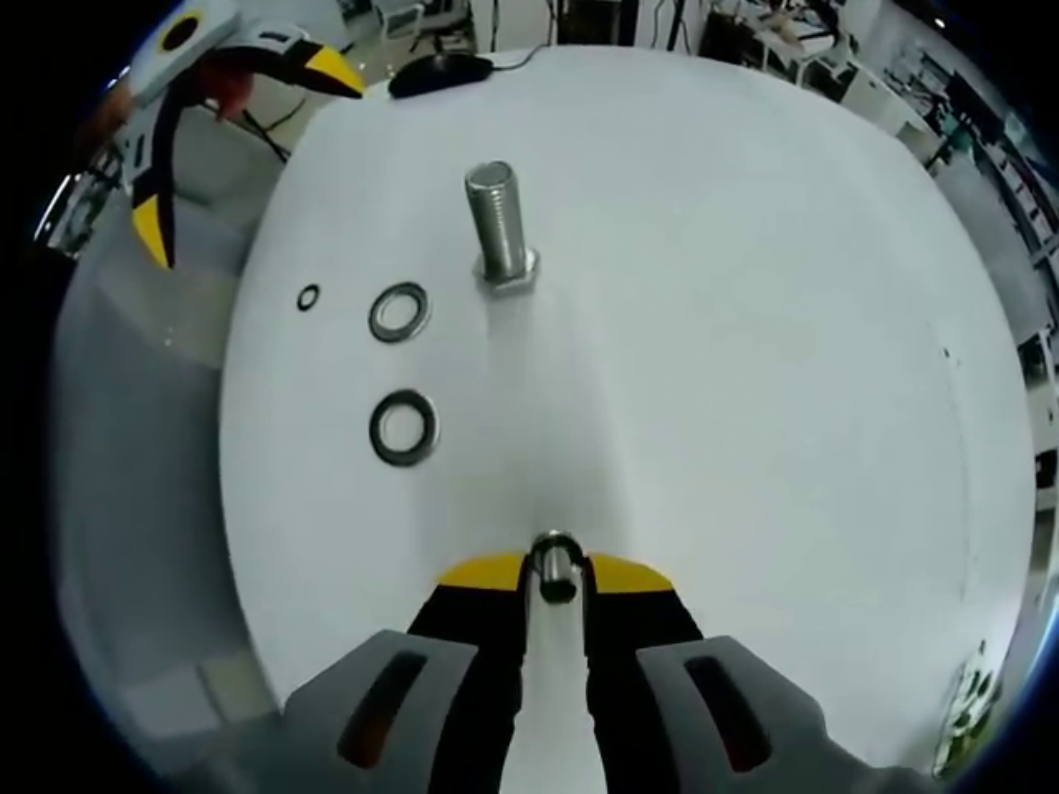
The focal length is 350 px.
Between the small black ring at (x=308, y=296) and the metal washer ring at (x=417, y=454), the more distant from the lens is the small black ring.
